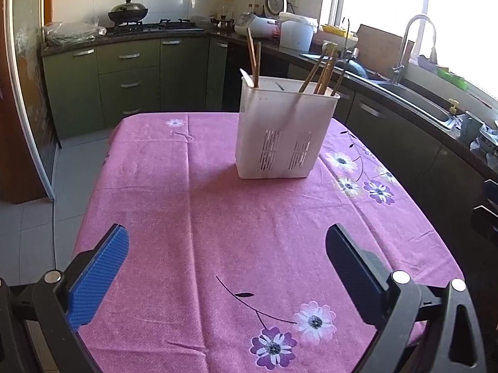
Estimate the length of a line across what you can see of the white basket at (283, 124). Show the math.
Real span ≈ 16.4 cm
Edge pixels: (282, 177), (291, 79)
Span in the image = √((291 - 282)² + (177 - 79)²) = 98 px
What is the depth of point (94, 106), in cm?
156.5
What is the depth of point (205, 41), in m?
1.715
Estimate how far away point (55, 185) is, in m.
1.266
